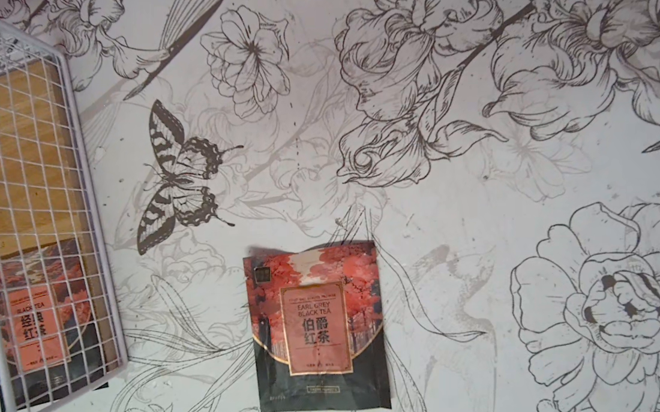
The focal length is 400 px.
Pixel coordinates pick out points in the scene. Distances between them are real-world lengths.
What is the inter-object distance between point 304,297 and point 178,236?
0.293 ft

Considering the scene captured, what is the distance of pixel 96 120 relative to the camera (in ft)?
0.86

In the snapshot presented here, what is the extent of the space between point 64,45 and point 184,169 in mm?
117

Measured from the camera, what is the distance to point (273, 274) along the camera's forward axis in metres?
0.24

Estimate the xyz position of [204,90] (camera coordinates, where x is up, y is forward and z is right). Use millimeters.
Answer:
(67, 253, -79)

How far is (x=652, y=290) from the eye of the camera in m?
0.22

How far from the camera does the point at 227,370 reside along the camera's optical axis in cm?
24.7

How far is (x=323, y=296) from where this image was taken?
0.767 ft

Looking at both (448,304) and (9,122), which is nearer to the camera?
(448,304)

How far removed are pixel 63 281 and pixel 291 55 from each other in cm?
18.2

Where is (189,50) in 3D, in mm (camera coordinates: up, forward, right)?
(91, 255, -89)

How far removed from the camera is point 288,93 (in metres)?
0.25

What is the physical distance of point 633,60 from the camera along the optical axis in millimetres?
221

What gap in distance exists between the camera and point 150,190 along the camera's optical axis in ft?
0.84

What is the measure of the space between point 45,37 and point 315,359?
26.7cm

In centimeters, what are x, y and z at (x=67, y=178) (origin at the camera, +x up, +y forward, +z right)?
(1.6, 25.2, -16.8)

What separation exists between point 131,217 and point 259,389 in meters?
0.13

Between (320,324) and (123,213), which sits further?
(123,213)

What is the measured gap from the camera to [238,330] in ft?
0.81

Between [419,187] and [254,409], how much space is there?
0.527ft

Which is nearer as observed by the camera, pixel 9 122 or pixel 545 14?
pixel 545 14
